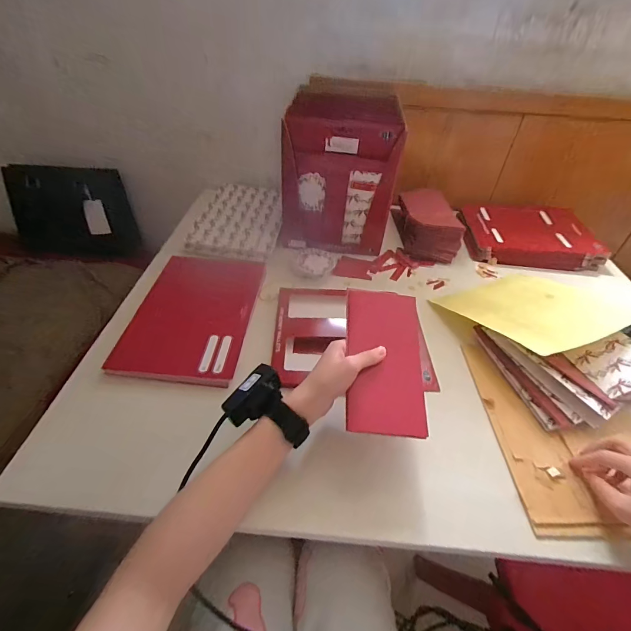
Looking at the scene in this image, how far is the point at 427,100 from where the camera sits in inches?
29.31

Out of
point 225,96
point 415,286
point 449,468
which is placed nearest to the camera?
point 449,468

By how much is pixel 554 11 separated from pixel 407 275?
0.57 metres

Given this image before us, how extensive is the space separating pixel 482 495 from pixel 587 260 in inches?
22.30

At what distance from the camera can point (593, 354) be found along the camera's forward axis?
484 mm

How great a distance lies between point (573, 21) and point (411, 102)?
0.32 m

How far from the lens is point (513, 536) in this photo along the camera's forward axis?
35.5cm

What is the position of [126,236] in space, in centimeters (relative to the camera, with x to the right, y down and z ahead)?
(-58.4, -24.5, 106.7)

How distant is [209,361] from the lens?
479mm

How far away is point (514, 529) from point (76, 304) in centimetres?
92.6

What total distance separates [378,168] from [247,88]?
42.0 cm

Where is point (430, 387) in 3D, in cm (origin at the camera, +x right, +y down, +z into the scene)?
(16.2, 10.2, 48.5)

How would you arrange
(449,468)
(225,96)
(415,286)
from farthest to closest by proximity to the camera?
(225,96)
(415,286)
(449,468)

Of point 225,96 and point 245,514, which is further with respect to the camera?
point 225,96

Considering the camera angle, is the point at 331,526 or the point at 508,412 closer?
the point at 331,526

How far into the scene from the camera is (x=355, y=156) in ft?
1.93

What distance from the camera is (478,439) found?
0.43 m

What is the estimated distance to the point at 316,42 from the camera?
2.287 ft

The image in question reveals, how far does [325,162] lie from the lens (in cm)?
59.7

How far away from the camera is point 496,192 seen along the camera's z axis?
2.811 feet

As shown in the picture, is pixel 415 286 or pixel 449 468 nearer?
pixel 449 468

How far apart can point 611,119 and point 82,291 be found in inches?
49.11

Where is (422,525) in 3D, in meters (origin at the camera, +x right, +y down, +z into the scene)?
(0.114, 0.223, 0.367)
